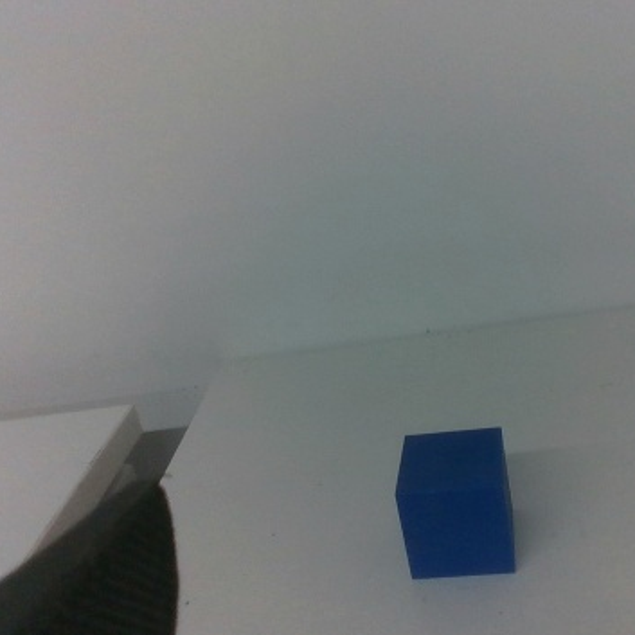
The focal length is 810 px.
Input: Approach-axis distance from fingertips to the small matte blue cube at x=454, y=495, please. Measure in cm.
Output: Estimated 21.8 centimetres.
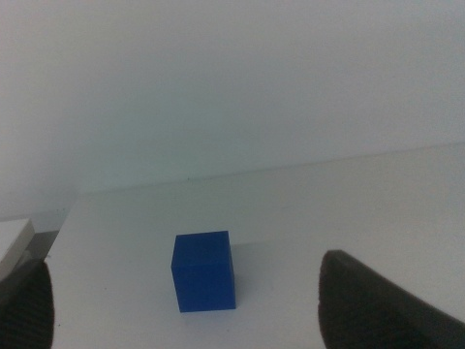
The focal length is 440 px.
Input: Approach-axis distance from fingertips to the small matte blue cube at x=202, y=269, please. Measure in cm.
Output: Estimated 21.8 centimetres.
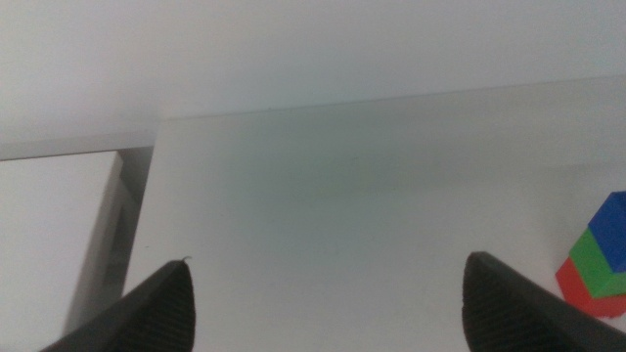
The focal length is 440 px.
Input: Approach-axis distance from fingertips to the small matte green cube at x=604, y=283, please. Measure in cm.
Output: Estimated 22.7 centimetres.
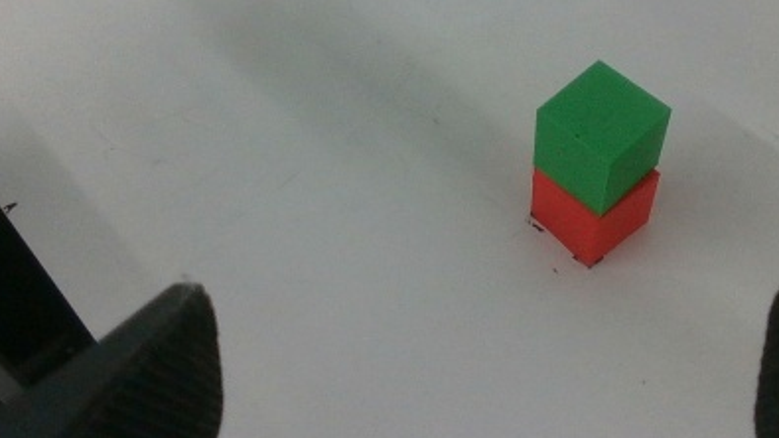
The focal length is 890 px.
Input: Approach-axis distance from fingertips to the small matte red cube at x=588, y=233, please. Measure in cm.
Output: Estimated 33.9 centimetres.
